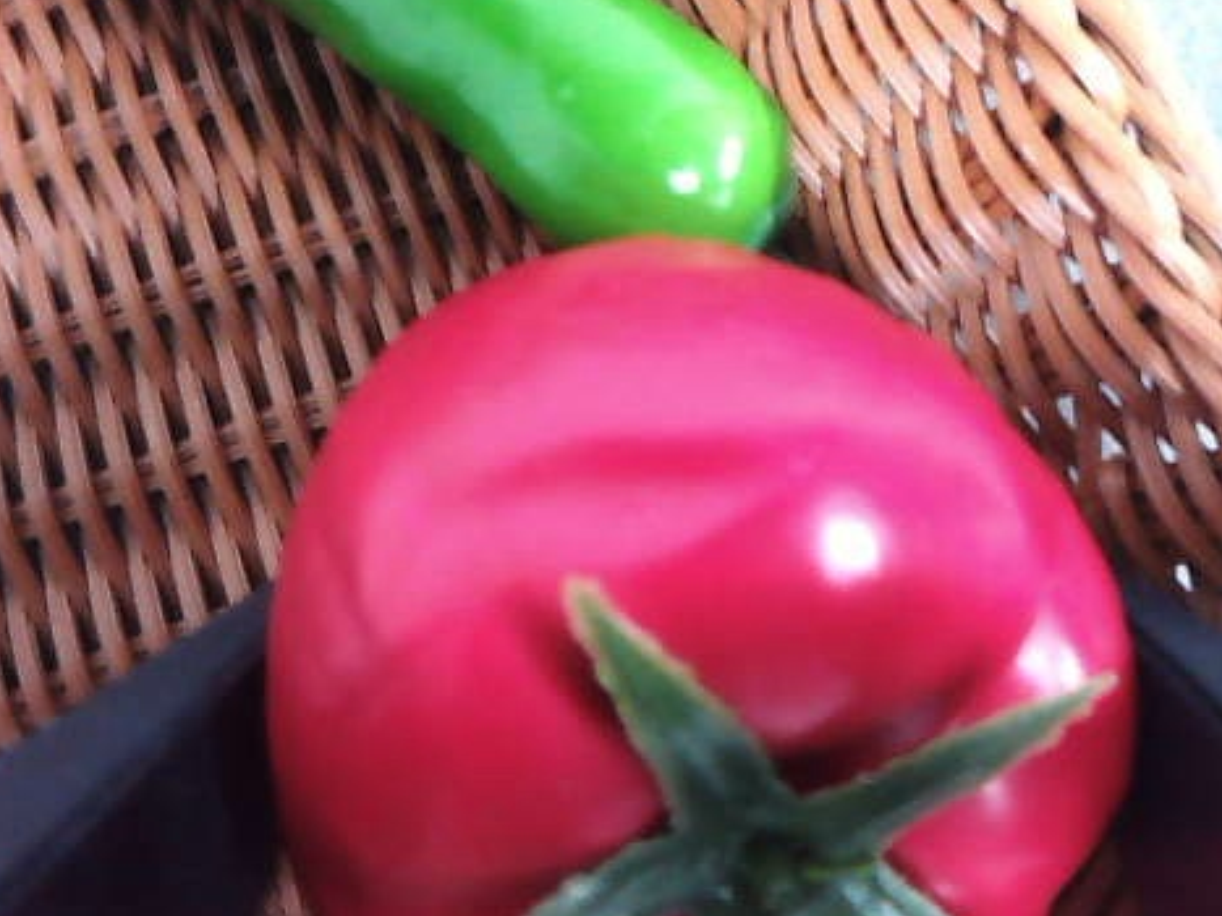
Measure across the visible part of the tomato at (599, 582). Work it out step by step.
Physical size: about 6.4 cm
Opposite edges: (278, 582), (1113, 582)
Size in the image = 1113 - 278 = 835 px
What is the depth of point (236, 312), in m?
0.160
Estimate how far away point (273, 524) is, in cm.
15.8
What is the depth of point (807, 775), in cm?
7.8
